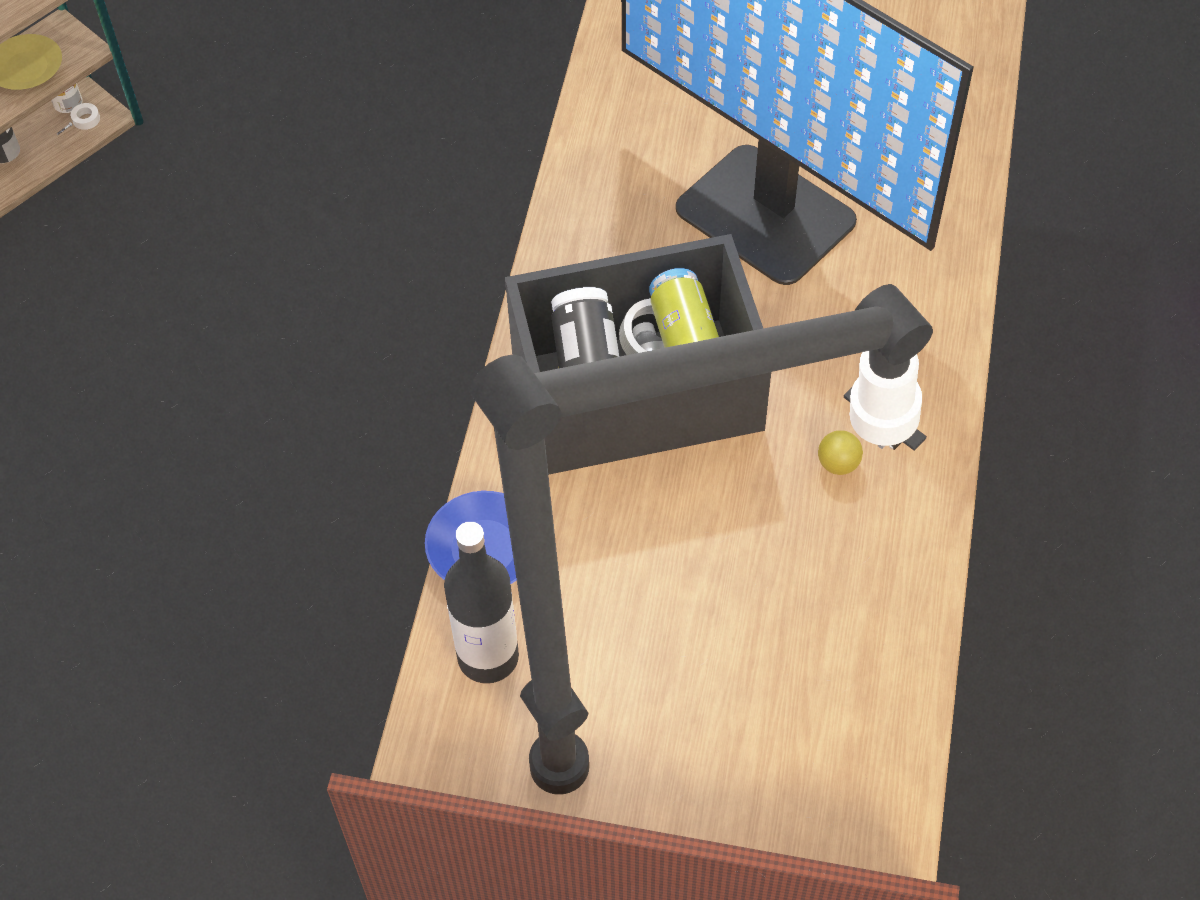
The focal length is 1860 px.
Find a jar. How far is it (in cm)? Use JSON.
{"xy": [583, 327], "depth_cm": 229.2}
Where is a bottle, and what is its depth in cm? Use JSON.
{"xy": [481, 610], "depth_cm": 210.6}
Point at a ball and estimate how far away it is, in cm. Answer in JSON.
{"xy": [840, 452], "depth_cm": 237.1}
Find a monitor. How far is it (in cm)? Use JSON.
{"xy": [810, 114], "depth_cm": 240.9}
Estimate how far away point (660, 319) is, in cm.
237.3
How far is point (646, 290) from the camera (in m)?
2.453
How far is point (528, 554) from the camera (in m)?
1.716
